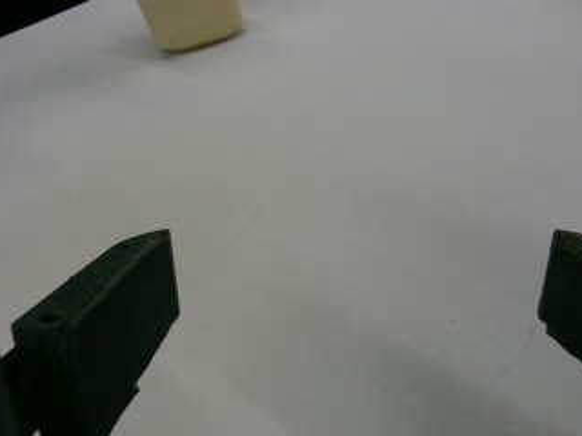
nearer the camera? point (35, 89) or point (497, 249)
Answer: The closer one is point (497, 249).
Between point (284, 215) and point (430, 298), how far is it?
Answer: Best guess: 81 mm.
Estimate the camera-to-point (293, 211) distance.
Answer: It's roughly 198 mm from the lens.
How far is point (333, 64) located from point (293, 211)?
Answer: roughly 152 mm
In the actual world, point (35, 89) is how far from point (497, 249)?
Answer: The distance is about 396 mm.
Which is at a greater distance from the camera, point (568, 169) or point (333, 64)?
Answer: Point (333, 64), by depth.
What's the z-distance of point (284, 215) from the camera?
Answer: Roughly 197 mm.
